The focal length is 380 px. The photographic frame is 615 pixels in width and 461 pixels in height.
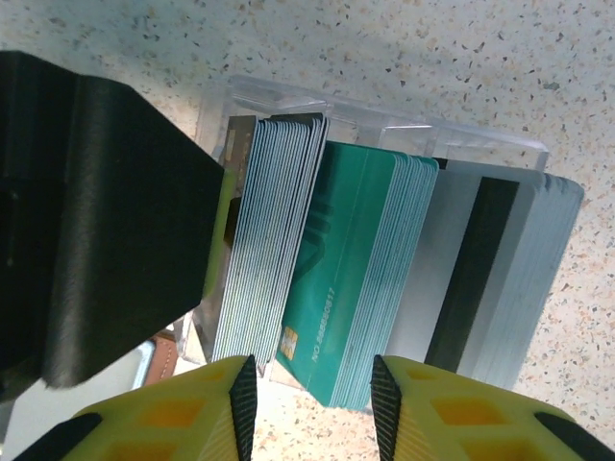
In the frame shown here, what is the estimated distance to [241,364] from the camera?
0.08m

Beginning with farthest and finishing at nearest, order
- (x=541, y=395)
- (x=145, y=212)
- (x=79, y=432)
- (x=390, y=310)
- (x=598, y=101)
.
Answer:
(x=541, y=395), (x=598, y=101), (x=390, y=310), (x=145, y=212), (x=79, y=432)

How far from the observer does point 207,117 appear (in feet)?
0.54

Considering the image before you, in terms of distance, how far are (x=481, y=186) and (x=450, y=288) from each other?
0.105 feet

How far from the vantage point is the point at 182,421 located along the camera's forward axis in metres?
0.07

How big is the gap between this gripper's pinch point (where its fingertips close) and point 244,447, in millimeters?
23

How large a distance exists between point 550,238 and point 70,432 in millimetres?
115

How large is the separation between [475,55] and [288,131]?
4.31 inches

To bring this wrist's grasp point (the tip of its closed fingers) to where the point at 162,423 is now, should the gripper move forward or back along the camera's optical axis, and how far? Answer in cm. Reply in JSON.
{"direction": "back", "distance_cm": 2.2}

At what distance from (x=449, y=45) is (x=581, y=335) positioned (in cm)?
16.3

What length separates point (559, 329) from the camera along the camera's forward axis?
19.6 cm

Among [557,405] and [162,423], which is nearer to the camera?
[162,423]

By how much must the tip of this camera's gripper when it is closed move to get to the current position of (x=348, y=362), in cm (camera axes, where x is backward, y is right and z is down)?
(-2.3, 1.1, 0.5)

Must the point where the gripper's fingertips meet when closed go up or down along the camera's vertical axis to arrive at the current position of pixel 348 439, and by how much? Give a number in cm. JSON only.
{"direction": "down", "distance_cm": 7.6}

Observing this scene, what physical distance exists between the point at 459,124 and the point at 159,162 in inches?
5.57

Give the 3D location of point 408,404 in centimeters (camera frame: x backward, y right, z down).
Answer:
(-6.5, 1.7, 3.0)

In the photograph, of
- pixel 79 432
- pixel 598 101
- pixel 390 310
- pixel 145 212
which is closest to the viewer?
pixel 79 432

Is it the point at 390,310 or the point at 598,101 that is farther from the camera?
the point at 598,101

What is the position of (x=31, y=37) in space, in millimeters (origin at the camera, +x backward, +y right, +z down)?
(-155, -116, -82)

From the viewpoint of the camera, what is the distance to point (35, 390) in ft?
0.57

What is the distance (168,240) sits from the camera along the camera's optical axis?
3.41 inches

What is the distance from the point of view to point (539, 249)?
0.10m

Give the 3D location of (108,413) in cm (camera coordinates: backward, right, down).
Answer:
(-6.3, -3.4, 3.0)

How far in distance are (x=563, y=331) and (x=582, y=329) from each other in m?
0.01

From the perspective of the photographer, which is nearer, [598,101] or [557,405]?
[598,101]

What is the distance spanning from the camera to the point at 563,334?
0.20m

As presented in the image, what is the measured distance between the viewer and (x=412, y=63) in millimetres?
165
